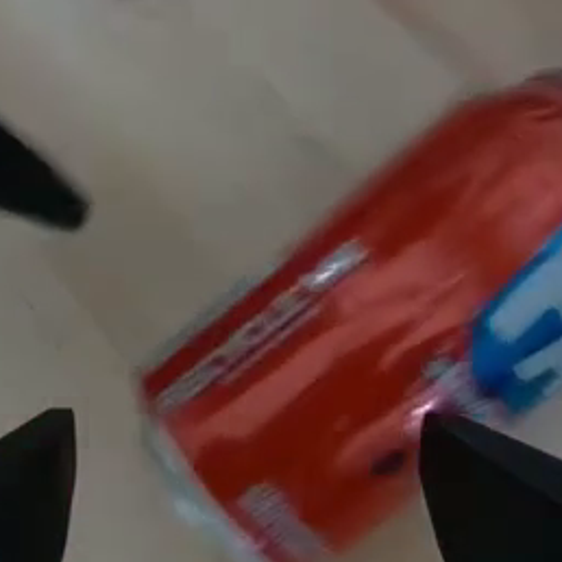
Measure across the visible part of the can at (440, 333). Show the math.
True span ≈ 5.7 cm
Edges: (336, 209), (511, 418)
Apparent span = √((511 - 336)² + (418 - 209)²) = 273 px
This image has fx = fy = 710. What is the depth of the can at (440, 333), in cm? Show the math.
Depth = focal length · true span / apparent span = 710 · 5.7 / 273 = 14.8 cm
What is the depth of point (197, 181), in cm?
22.6
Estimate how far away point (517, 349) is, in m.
0.14
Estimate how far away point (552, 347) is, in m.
0.14
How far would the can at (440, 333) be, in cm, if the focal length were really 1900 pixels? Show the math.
Depth = focal length · true span / apparent span = 1900 · 5.7 / 273 = 39.7 cm
